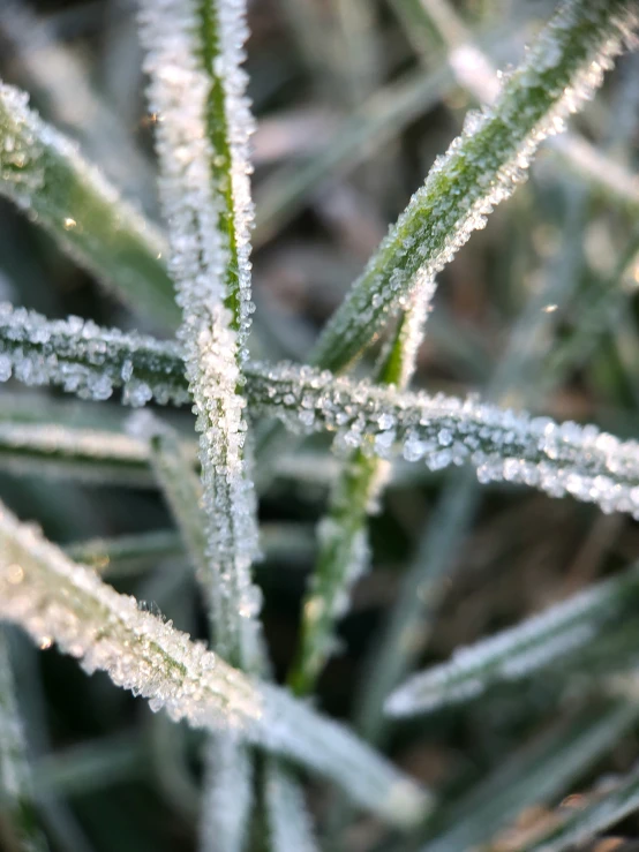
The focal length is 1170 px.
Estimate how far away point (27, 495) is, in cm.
11.4
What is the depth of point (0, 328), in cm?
6.6
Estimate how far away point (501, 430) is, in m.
0.070
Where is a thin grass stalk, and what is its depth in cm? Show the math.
Location: (461, 502)
Edges: (360, 728), (581, 202)
Apparent span = √((581 - 360)² + (728 - 202)²) = 571 px
Physical span ≈ 5.0 cm
Distance = focal length · physical span / apparent span = 1170 · 5.0 / 571 = 10.2 cm
